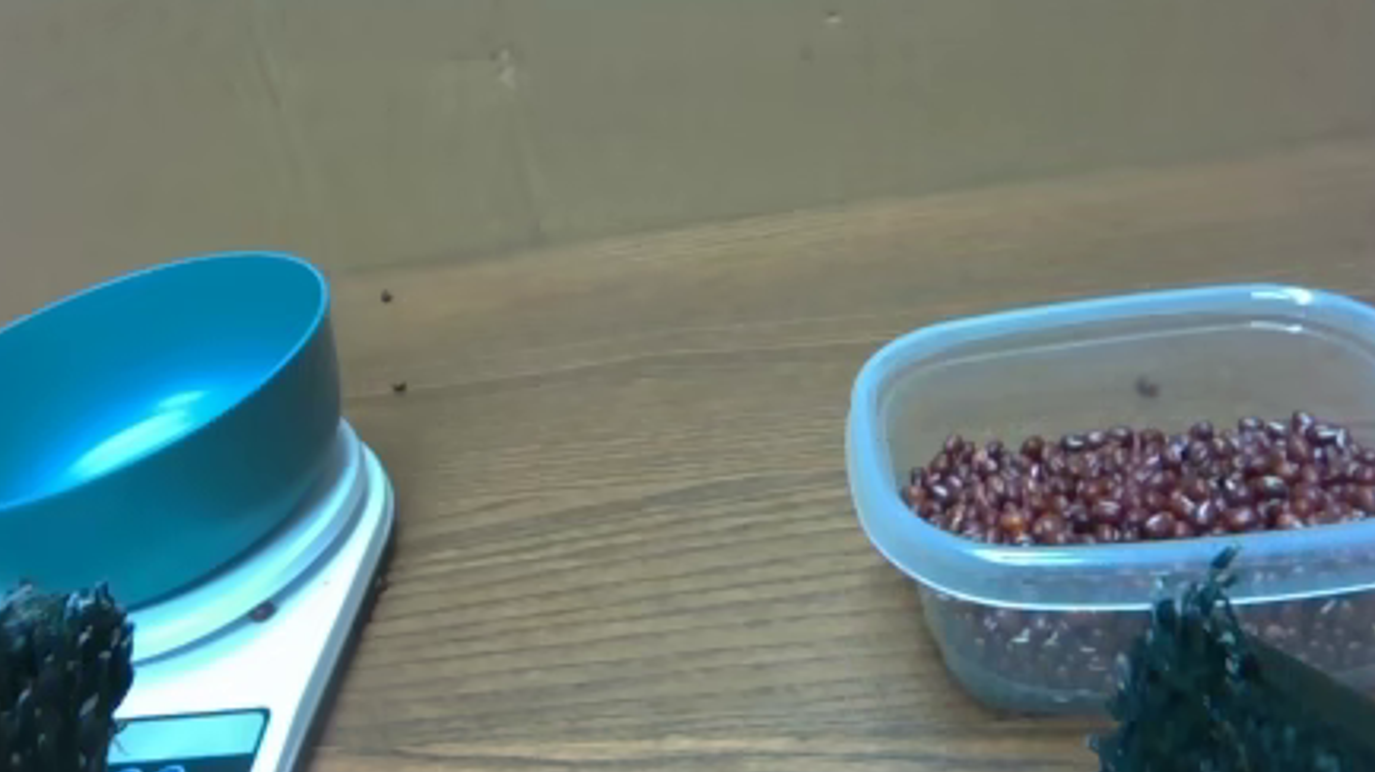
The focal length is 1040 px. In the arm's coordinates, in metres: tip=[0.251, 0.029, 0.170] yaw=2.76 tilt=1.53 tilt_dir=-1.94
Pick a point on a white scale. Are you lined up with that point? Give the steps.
White scale: pixel (242, 643)
Spot straight below the gripper: below the picture
Offset right in the picture ~ -0.167 m
Offset up in the picture ~ 0.179 m
Picture right, in the arm's axes = (cos(yaw), sin(yaw)) = (cos(2.76), sin(2.76)) = (-0.928, 0.372)
Picture up, in the arm's axes = (-sin(yaw), cos(yaw)) = (-0.372, -0.928)
Move = offset right * picture right + offset up * picture up = -0.167 * (-0.928, 0.372) + 0.179 * (-0.372, -0.928) = (0.088, -0.228) m
Target = tip + move = (0.251, 0.029) + (0.088, -0.228) = (0.339, -0.199) m
Distance to move = sqrt(0.088**2 + (-0.228)**2) = 0.244 m
Lined up (within 0.02 m)? 0.244 >= 0.02, so no
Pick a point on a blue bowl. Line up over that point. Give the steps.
Blue bowl: pixel (80, 494)
Spot straight below the gripper: below the picture
Offset right in the picture ~ -0.184 m
Offset up in the picture ~ 0.169 m
Picture right, in the arm's axes = (cos(yaw), sin(yaw)) = (cos(2.76), sin(2.76)) = (-0.928, 0.372)
Picture up, in the arm's axes = (-sin(yaw), cos(yaw)) = (-0.372, -0.928)
Move = offset right * picture right + offset up * picture up = -0.184 * (-0.928, 0.372) + 0.169 * (-0.372, -0.928) = (0.108, -0.225) m
Target = tip + move = (0.251, 0.029) + (0.108, -0.225) = (0.359, -0.196) m
Distance to move = sqrt(0.108**2 + (-0.225)**2) = 0.250 m
Lined up to begin with (within 0.02 m)? 0.250 >= 0.02, so no
